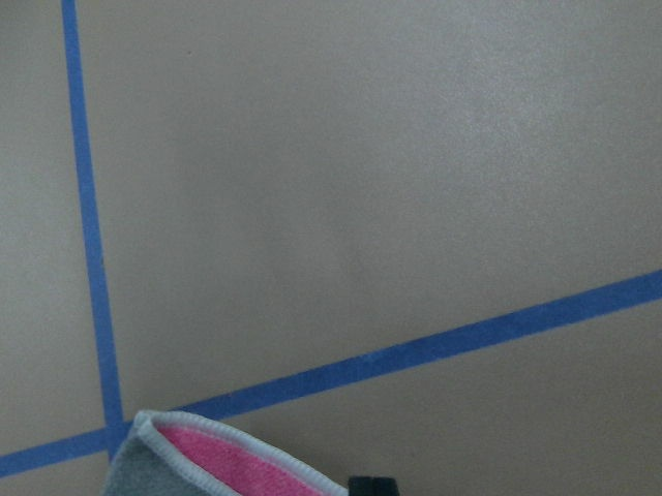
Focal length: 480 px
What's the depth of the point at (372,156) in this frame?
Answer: 22.0 centimeters, roughly.
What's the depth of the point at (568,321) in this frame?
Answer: 18.1 centimeters, roughly.
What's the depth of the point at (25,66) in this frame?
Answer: 29.9 centimeters, roughly.
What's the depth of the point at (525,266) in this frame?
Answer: 19.0 centimeters, roughly.
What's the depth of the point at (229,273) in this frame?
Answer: 22.6 centimeters, roughly.
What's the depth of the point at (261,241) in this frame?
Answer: 22.5 centimeters, roughly.
